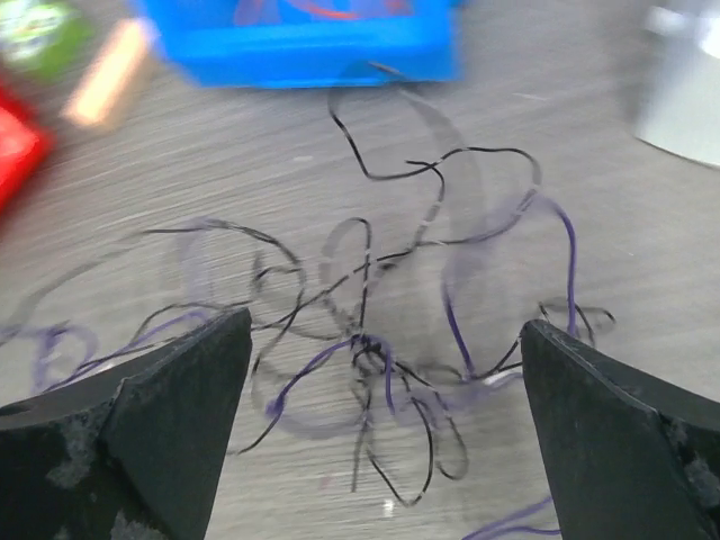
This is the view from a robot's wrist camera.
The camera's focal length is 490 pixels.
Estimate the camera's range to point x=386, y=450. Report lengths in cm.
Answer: Roughly 24.5 cm.
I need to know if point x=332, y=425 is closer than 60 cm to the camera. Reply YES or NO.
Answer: YES
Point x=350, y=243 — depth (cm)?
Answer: About 27.0 cm.
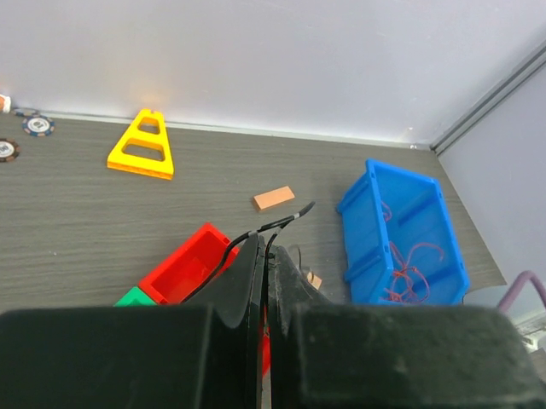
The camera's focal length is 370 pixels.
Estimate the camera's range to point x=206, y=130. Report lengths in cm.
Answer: Roughly 66.6 cm.
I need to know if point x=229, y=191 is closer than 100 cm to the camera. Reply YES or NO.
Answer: YES
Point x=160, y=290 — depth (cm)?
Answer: About 46.7 cm.
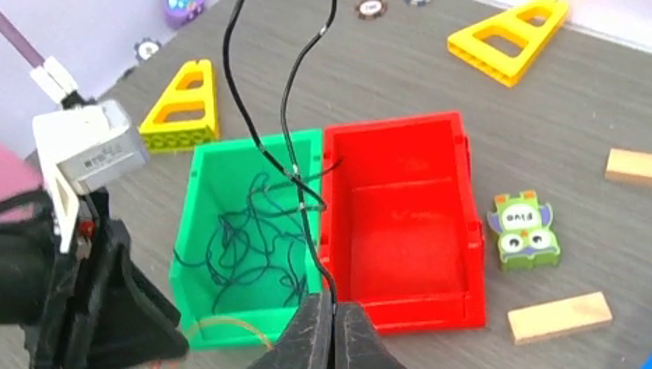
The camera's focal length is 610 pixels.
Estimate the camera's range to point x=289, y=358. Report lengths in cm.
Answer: Roughly 9.9 cm.
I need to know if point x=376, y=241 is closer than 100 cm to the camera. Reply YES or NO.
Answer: YES
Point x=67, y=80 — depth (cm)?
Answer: About 32.4 cm.
